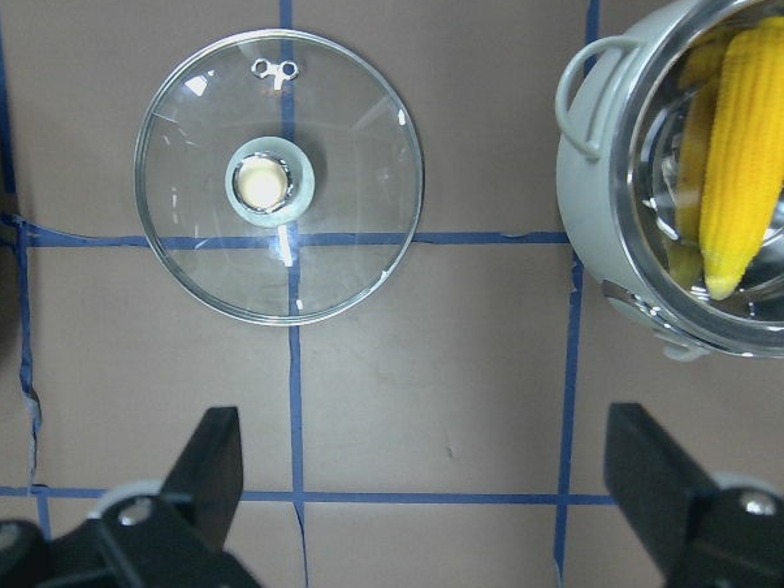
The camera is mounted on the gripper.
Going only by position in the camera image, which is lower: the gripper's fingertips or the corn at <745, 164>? The gripper's fingertips are lower in the camera image.
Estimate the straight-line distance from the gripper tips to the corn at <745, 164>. The gap is 0.350 m.
